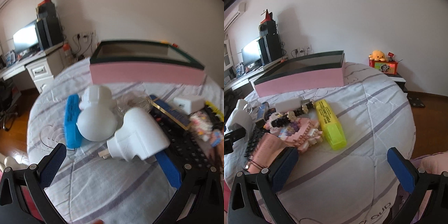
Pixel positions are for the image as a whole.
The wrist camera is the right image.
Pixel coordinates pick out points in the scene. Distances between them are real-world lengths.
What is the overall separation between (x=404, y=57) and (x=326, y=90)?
1.44m

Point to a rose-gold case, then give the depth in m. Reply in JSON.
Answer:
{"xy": [265, 151], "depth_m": 0.087}

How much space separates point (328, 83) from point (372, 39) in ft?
4.00

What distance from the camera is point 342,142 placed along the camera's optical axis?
116 millimetres

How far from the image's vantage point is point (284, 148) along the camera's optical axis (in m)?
0.10

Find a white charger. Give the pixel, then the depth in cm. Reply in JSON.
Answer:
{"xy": [287, 105], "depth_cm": 17.4}

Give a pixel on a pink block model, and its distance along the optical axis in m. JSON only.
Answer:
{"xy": [304, 133], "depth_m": 0.121}

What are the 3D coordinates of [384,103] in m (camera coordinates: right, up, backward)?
(0.087, 0.016, -0.176)

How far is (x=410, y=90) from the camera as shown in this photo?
4.498ft

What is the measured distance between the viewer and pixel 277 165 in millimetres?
70

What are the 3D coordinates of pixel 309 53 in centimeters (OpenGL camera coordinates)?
(-35.8, 77.5, -121.1)

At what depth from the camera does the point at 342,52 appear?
15.31 inches

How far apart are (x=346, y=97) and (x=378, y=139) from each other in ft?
0.36

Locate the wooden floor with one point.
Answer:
(439, 117)

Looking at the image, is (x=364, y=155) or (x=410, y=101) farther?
(x=410, y=101)

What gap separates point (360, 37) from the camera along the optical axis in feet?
3.37

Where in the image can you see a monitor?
[251, 52]

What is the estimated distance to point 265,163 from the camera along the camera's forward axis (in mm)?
79

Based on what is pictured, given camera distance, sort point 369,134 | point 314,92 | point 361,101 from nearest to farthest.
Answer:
1. point 369,134
2. point 361,101
3. point 314,92

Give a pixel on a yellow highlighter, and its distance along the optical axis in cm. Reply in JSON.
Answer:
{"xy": [330, 122], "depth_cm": 13.7}

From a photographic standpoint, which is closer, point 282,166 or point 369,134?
point 282,166

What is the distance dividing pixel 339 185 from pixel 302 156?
0.06 m

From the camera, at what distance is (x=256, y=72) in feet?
2.77
